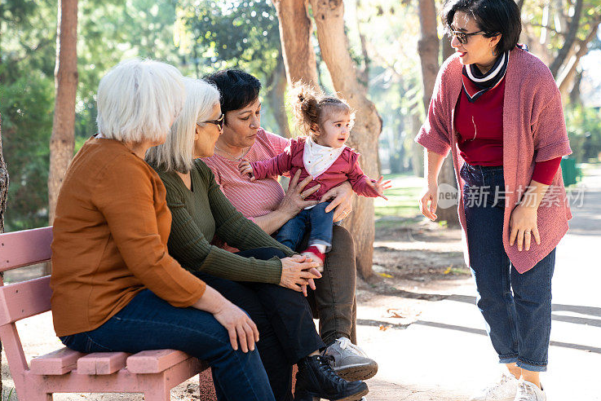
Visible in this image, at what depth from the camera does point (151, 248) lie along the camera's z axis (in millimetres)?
2447

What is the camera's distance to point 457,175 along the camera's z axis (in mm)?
3861

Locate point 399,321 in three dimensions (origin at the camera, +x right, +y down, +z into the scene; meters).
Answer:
(0.86, 1.04, 5.90)

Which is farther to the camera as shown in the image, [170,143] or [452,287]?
[452,287]

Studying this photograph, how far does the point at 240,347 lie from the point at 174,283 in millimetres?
360

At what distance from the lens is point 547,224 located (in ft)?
11.3

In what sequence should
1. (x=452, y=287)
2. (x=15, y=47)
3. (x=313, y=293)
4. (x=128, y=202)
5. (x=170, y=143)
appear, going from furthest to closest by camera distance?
(x=15, y=47)
(x=452, y=287)
(x=313, y=293)
(x=170, y=143)
(x=128, y=202)

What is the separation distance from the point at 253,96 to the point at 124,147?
52.2 inches

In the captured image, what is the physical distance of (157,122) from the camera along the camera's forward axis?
2.55 metres

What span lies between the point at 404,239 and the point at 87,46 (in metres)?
17.7

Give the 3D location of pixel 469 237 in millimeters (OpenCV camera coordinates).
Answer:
(915, 201, 3714)

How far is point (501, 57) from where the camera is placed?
3.42m

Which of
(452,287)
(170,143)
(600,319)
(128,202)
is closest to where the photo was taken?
(128,202)

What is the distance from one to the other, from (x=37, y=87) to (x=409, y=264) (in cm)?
728

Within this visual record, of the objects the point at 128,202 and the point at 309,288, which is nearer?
the point at 128,202

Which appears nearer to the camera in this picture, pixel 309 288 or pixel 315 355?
pixel 315 355

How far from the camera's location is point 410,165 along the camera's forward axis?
69261mm

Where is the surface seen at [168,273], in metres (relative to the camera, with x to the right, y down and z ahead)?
(-0.48, 0.27, 2.49)

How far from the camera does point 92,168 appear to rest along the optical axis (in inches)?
96.2

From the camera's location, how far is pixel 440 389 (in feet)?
12.8

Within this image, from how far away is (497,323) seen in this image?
3.67 metres

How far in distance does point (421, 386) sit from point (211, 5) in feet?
50.4

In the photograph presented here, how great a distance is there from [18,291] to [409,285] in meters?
5.54
